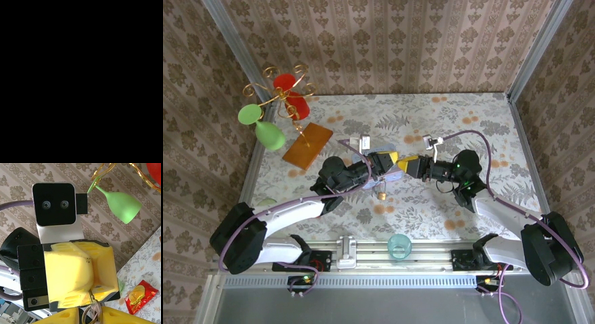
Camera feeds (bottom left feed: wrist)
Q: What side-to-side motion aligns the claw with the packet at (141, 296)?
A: right by 160 millimetres
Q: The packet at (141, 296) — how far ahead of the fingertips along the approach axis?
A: around 282 millimetres
